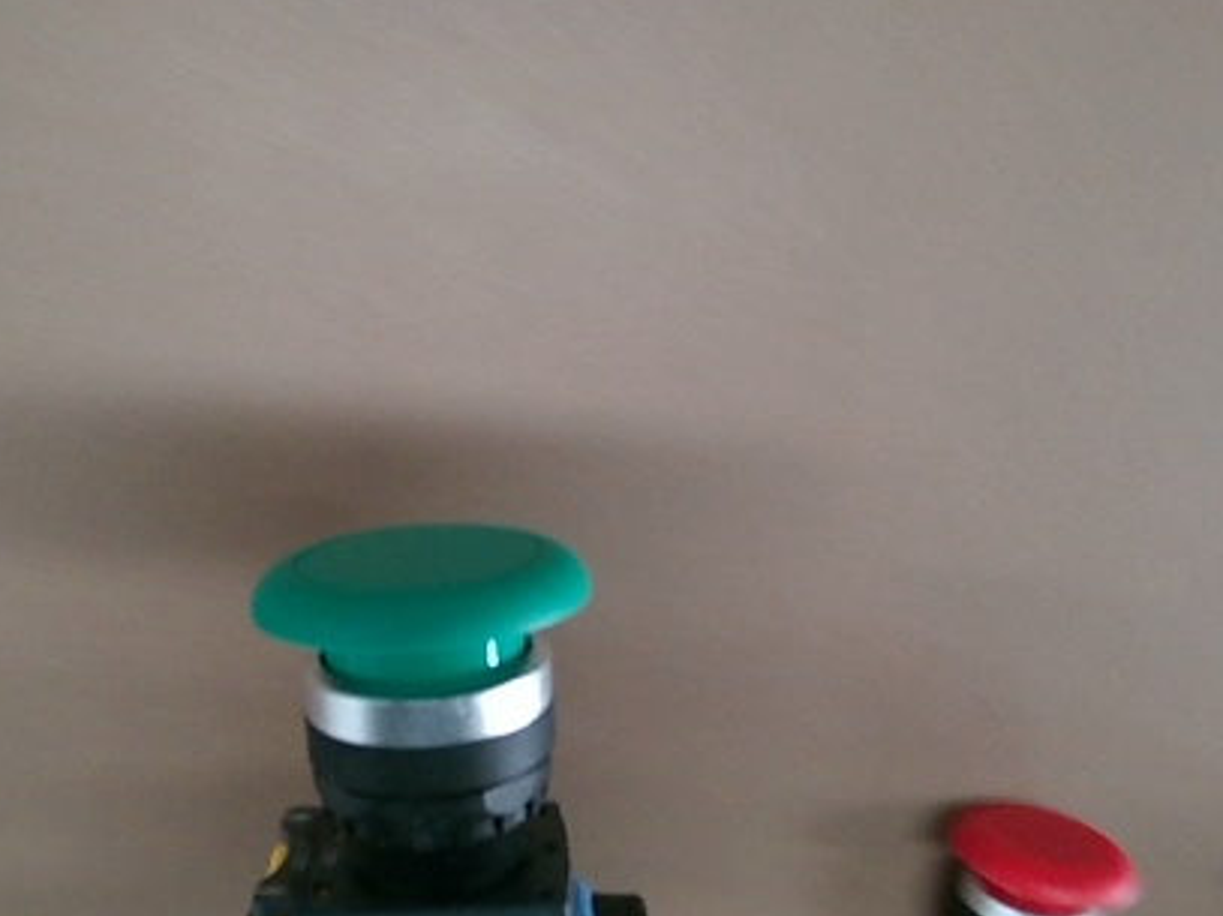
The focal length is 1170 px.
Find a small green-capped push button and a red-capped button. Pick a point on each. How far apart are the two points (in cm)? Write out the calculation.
Small green-capped push button: pixel (419, 611), depth ≈ 13.1 cm
Red-capped button: pixel (1047, 863), depth ≈ 25.1 cm
Difference in the image plane ≈ 13.9 cm
Depth difference = 25.1 - 13.1 = 12.0 cm
Straight-line distance = √(difference in the image plane² + depth difference²) = √(13.9² + 12.0²) = 18.4 cm
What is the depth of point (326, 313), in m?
0.235
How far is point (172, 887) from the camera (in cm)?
25.6
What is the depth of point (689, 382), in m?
0.245
